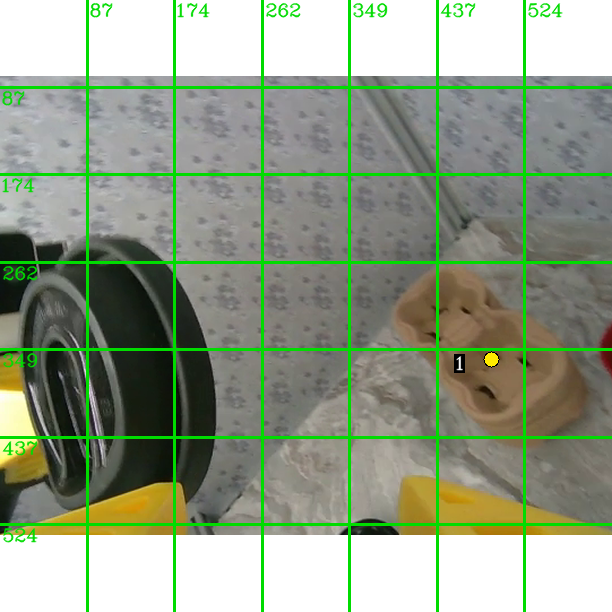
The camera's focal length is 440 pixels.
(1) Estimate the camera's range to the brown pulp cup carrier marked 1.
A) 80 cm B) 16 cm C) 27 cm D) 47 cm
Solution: D)
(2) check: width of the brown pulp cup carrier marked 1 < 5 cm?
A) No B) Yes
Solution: A)
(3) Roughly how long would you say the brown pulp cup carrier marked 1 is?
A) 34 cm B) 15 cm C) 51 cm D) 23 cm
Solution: D)
